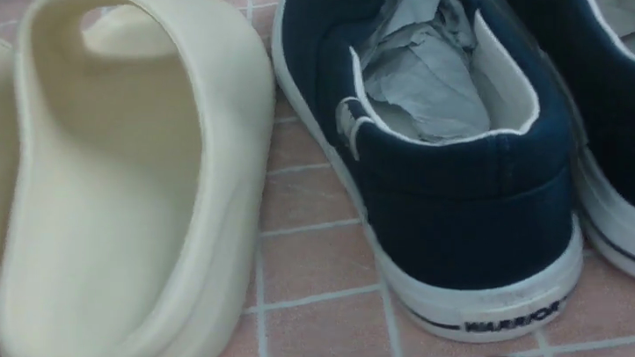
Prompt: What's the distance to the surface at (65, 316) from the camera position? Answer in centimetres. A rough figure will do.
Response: 30cm

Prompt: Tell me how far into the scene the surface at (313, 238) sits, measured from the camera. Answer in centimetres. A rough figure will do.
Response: 34cm

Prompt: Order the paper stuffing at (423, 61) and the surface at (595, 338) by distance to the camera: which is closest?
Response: the surface at (595, 338)

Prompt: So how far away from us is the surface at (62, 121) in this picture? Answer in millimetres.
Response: 359mm

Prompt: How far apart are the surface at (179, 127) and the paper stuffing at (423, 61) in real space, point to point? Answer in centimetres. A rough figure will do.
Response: 12cm

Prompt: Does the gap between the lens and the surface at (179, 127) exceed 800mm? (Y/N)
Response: N

